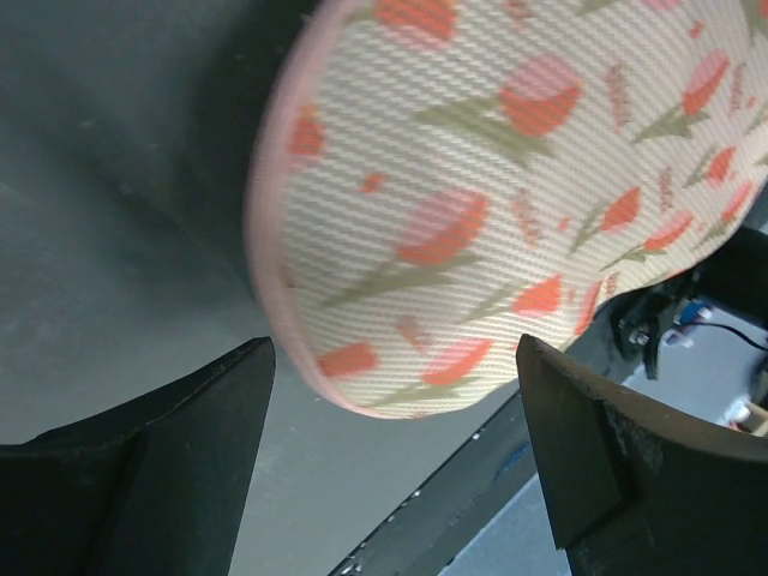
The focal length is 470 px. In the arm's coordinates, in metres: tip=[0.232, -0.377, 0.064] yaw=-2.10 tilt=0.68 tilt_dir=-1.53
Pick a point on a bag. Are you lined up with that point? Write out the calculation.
Bag: at (480, 203)
Going straight down, the gripper lands at: (393, 349)
Offset right in the picture ≈ 0.024 m
Offset up in the picture ≈ 0.046 m
Picture right, in the arm's axes = (cos(yaw), sin(yaw)) = (cos(-2.10), sin(-2.10)) = (-0.505, -0.863)
Picture up, in the arm's axes = (-sin(yaw), cos(yaw)) = (0.863, -0.505)
Move = offset right * picture right + offset up * picture up = 0.024 * (-0.505, -0.863) + 0.046 * (0.863, -0.505) = (0.028, -0.044) m
Goal = tip + move = (0.232, -0.377) + (0.028, -0.044) = (0.260, -0.421) m
Distance to move = sqrt(0.028^2 + (-0.044)^2) = 0.052 m
Lined up (within 0.02 m)? 0.052 >= 0.02, so no
